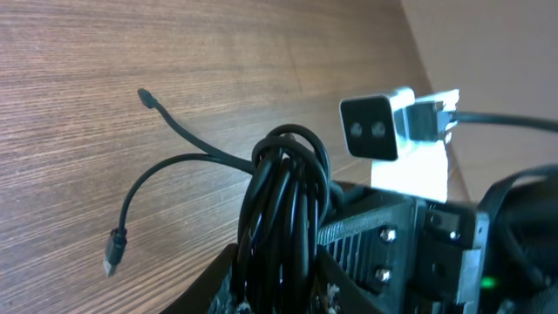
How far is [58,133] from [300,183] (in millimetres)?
232

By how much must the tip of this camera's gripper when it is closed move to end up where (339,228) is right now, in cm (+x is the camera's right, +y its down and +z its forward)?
(2.6, -0.4, 2.3)

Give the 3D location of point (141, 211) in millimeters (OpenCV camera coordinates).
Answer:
(-124, 48, 253)

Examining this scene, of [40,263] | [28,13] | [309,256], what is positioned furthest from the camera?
[28,13]

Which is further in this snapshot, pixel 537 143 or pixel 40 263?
pixel 537 143

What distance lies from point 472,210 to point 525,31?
66.0cm

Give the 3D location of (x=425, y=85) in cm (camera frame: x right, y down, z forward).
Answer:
(36.2, -18.1, 69.9)

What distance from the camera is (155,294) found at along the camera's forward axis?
0.807ft

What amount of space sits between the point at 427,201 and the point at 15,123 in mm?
293

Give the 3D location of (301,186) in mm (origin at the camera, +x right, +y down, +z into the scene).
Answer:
(7, 9, 93)

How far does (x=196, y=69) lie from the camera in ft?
1.043

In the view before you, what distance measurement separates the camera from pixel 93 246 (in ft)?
0.743

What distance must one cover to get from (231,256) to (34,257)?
21.0 cm

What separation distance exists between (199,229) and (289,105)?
20.5cm

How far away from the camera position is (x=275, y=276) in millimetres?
84

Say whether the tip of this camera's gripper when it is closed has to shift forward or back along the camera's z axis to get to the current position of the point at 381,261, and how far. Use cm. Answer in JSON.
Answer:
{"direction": "forward", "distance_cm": 4.2}

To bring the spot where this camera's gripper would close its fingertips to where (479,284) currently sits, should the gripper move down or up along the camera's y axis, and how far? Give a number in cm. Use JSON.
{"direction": "down", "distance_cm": 2.9}

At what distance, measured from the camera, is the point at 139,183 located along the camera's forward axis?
0.257 meters

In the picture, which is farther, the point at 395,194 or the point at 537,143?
the point at 537,143

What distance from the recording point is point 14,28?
225 mm

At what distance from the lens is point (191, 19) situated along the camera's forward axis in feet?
1.076

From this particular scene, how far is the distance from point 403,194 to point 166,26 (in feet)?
0.963

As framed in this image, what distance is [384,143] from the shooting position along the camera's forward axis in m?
0.164

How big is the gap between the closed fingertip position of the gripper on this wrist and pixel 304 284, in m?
0.016

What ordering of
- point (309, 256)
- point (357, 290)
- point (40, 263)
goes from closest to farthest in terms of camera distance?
point (357, 290), point (309, 256), point (40, 263)

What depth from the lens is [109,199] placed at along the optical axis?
0.240 metres

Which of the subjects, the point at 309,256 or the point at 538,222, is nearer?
the point at 309,256
